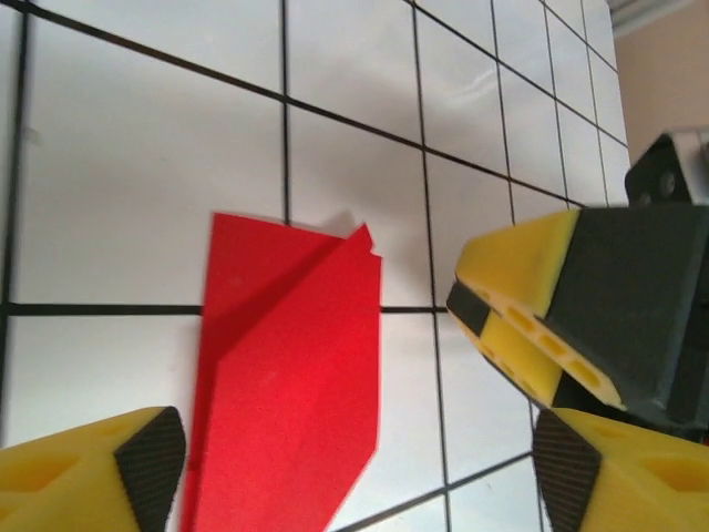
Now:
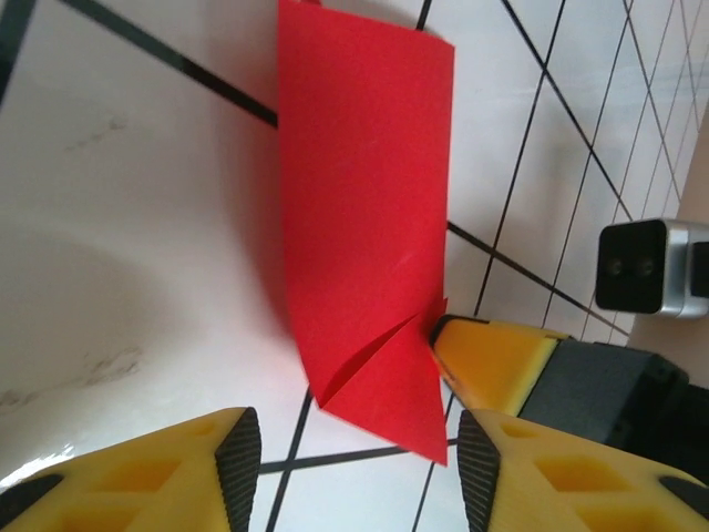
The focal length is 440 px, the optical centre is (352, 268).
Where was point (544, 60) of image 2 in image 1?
[279, 91]
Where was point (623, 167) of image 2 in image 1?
[497, 147]
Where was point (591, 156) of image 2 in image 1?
[428, 155]
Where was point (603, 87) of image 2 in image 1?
[409, 82]
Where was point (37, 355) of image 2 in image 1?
out of view
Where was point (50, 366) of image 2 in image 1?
out of view
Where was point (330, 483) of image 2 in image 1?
out of view
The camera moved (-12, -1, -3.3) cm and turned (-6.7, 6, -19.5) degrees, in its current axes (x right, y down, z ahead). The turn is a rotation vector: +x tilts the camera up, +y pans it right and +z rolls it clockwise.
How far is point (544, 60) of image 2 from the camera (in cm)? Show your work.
Match in image 1: (279, 91)
Lens distortion: small
With the camera's turn undone = (279, 91) rotated by (6.7, -6, 19.5) degrees = (304, 2)
Shift in x = 304 - 544 = -240 px
Pixels from centre = 304 - 352 = -48 px
Depth = (focal length × move right - pixels from centre × move ahead) / shift = (440 × (-12) - (-48) × (-3.3)) / (-240) = (-5280 - 158.4) / (-240) = -5438.4 / (-240) = 22.7 cm
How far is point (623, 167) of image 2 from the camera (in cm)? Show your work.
Match in image 1: (497, 147)
Lens distortion: small
With the camera's turn undone = (497, 147) rotated by (6.7, -6, 19.5) degrees = (492, 144)
Shift in x = 492 - 623 = -131 px
Pixels from centre = 492 - 352 = 140 px
Depth = (focal length × move right - pixels from centre × move ahead) / shift = (440 × (-12) - 140 × (-3.3)) / (-131) = (-5280 - (-462)) / (-131) = -4818 / (-131) = 36.8 cm
